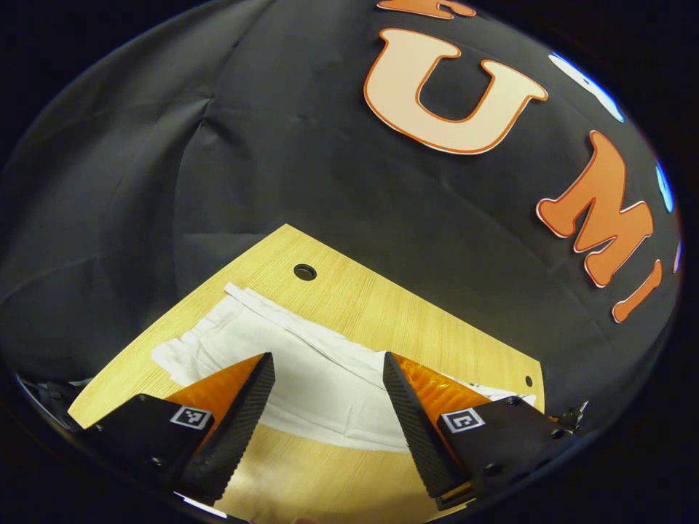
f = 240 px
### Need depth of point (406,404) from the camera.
It's 10 centimetres away.

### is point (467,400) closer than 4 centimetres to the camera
no

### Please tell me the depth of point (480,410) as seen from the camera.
Roughly 7 centimetres.

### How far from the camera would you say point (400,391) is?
Its depth is about 11 centimetres.

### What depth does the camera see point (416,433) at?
Approximately 7 centimetres.

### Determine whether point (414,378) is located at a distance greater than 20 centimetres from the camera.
no

